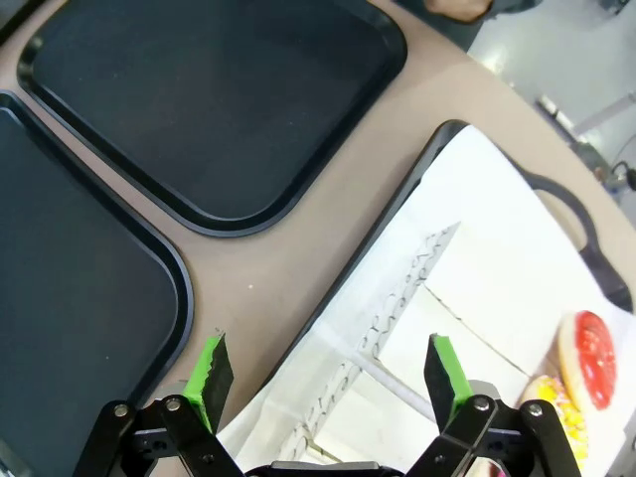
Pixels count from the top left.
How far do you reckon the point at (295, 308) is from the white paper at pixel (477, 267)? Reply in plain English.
Measured in 3D, the distance from the point at (295, 308) to the white paper at pixel (477, 267) is 0.140 m.
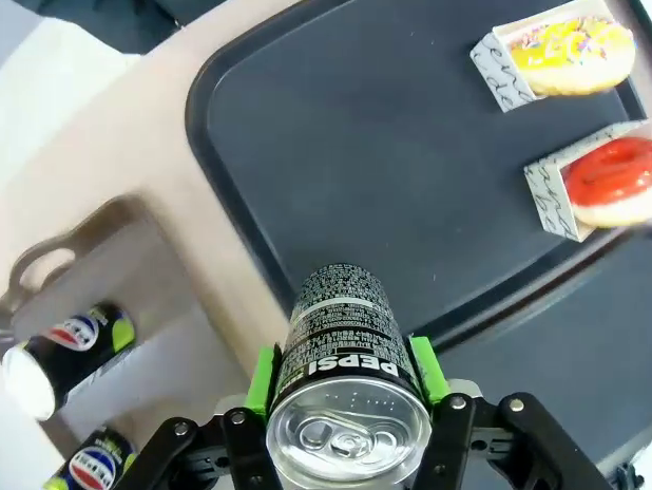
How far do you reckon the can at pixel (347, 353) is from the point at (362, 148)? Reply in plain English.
Measured in 3D, the distance from the can at pixel (347, 353) to the point at (362, 148) is 0.184 m.
